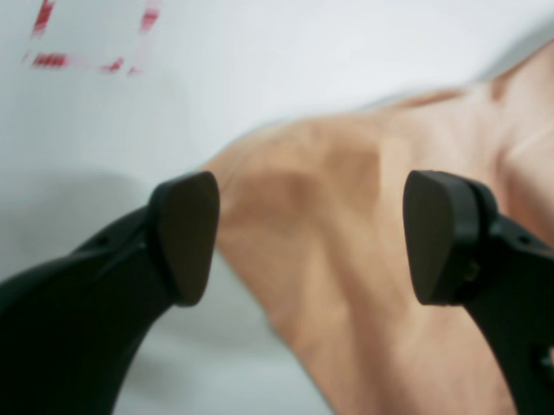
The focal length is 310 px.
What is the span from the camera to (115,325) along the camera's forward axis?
72 mm

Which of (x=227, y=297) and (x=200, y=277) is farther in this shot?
(x=227, y=297)

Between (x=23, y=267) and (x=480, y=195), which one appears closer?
(x=480, y=195)

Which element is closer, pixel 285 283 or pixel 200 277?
pixel 200 277

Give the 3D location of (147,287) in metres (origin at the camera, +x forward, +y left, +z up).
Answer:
(0.081, 0.031, -0.020)

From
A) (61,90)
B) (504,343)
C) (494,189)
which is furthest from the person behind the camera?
(61,90)

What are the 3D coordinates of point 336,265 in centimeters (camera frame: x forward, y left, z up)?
(15.1, -2.9, -2.8)

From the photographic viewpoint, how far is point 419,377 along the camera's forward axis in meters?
0.131

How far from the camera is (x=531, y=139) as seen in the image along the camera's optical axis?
14.3 centimetres

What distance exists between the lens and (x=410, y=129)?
0.157 m

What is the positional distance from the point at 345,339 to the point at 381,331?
0.056ft

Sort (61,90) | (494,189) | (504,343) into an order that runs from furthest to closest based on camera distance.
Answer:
(61,90), (494,189), (504,343)

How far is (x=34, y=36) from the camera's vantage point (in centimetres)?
22.5

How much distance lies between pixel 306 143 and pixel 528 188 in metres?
0.114

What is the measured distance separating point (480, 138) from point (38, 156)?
24.8cm

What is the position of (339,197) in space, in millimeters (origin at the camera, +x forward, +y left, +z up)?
(157, -32, 5)

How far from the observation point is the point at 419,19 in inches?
6.68

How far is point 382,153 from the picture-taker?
0.510 ft

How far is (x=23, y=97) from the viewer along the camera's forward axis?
0.214 m

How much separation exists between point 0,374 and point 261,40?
0.615 ft

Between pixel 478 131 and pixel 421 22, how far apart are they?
73mm

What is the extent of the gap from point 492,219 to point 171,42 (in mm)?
204

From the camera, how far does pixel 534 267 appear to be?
57 millimetres
